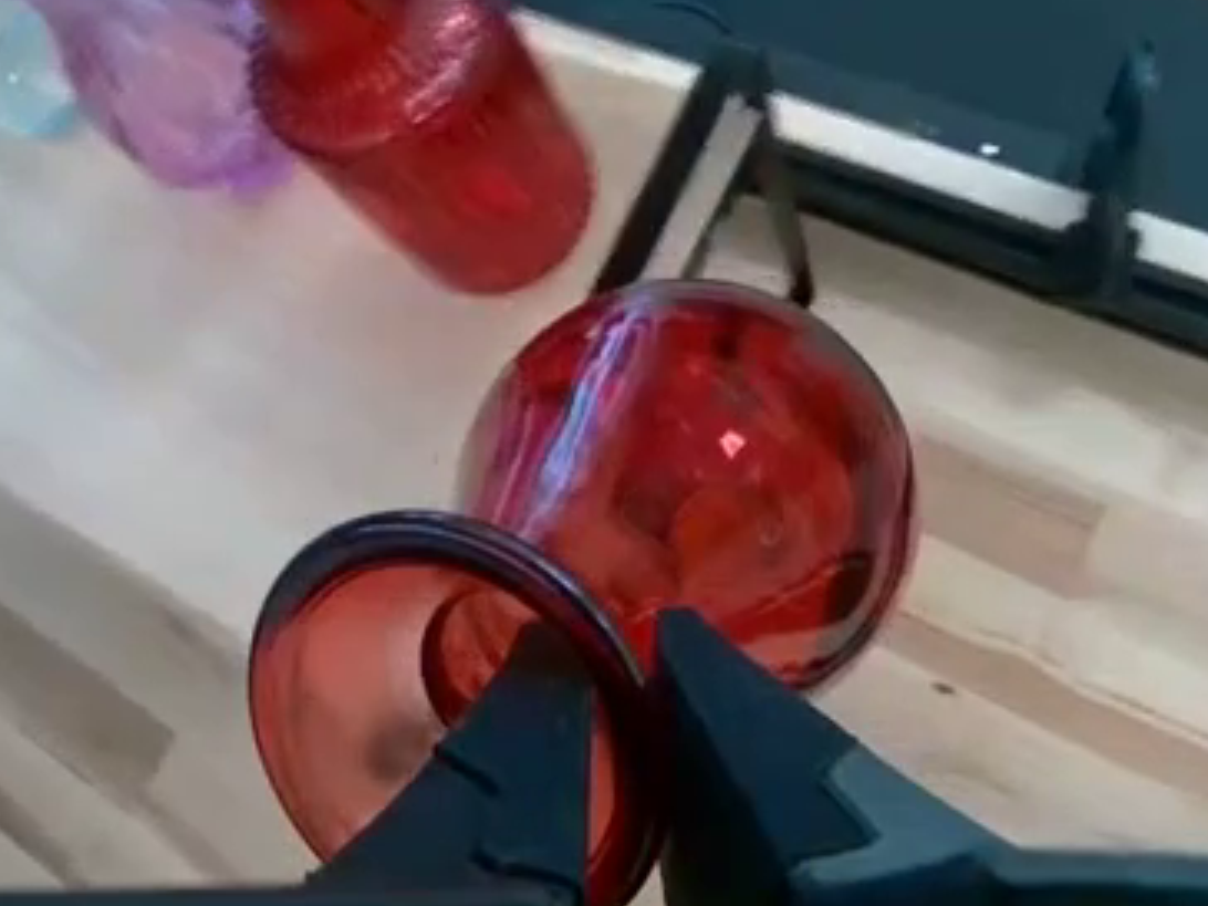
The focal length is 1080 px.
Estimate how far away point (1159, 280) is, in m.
0.369
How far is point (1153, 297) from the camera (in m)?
0.371
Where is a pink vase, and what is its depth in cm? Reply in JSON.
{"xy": [147, 28], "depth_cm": 27.9}
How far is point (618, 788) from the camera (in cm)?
9.3
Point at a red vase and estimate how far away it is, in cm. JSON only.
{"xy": [406, 101], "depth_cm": 22.1}
